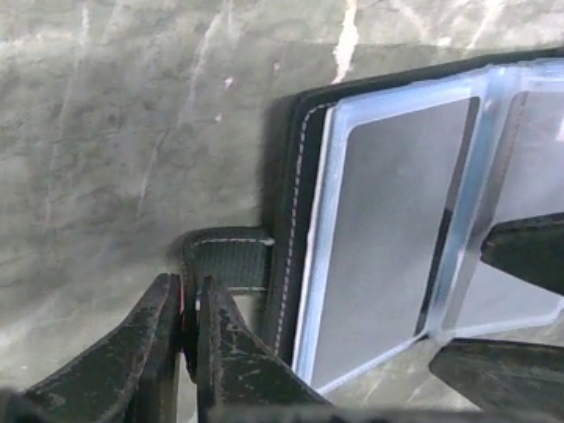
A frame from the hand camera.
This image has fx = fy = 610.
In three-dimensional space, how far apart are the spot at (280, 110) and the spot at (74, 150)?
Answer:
About 5.4 cm.
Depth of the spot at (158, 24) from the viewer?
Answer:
About 13.6 cm.
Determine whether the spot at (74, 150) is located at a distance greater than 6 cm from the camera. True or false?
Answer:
True.
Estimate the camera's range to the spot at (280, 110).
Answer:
About 16.1 cm.
